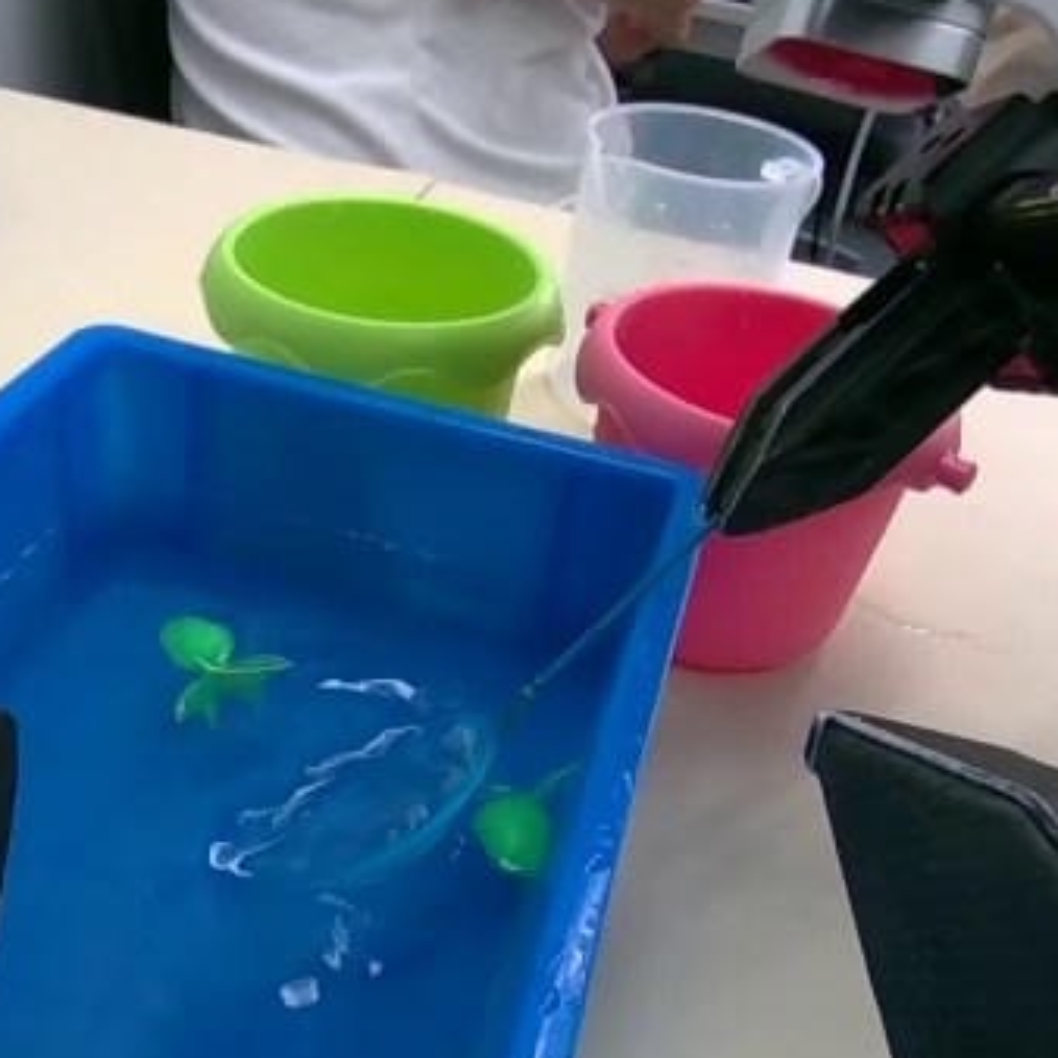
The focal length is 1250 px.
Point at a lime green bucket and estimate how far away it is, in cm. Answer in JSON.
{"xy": [395, 295], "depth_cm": 45.0}
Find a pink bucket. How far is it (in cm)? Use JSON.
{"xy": [674, 358], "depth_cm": 41.3}
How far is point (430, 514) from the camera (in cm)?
35.3
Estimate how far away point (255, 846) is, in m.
0.30
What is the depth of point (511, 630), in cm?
35.8
